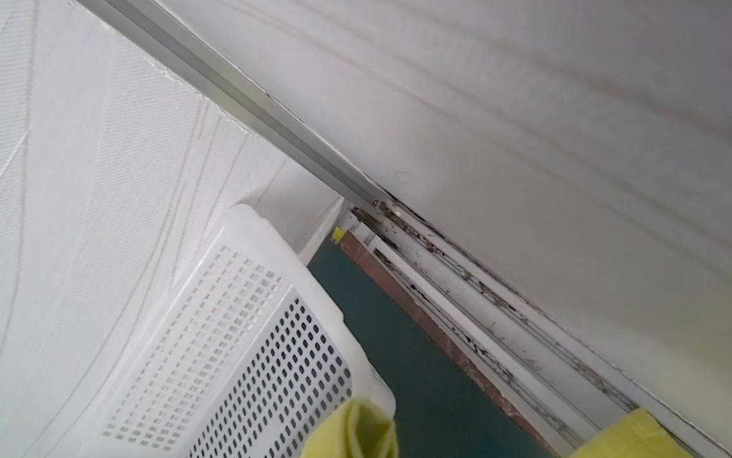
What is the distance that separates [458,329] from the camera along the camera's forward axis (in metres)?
0.357

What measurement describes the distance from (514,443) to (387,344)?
5.10 inches

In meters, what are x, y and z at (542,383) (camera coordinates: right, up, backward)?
(0.128, -0.106, -0.307)

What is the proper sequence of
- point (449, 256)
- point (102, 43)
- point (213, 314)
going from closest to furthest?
point (102, 43) < point (449, 256) < point (213, 314)

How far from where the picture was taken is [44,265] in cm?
36.3

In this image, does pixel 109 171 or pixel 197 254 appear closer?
pixel 109 171

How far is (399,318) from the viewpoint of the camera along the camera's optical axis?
38.3 cm

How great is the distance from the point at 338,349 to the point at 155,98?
243mm

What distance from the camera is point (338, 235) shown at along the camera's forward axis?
0.468 meters

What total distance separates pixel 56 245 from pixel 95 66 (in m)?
0.148

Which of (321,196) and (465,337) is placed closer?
(465,337)

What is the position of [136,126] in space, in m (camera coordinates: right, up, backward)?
(-0.190, 0.077, -0.355)

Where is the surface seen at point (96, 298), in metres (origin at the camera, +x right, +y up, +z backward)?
(-0.265, -0.065, -0.402)

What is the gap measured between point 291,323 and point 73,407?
26.0 cm

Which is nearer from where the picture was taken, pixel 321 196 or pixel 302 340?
pixel 302 340

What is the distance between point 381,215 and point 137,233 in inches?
9.42

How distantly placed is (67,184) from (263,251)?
165mm

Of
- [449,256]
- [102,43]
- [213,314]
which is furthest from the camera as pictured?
[213,314]

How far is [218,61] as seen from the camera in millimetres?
344

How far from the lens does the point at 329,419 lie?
0.300ft

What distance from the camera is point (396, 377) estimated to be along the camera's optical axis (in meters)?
0.362

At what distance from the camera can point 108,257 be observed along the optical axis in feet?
1.279

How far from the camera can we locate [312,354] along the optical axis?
1.372ft
